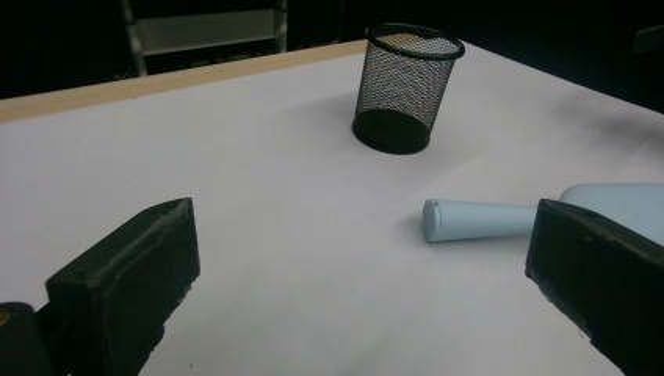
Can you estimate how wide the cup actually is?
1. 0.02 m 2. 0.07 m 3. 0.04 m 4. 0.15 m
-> 2
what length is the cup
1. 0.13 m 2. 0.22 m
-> 1
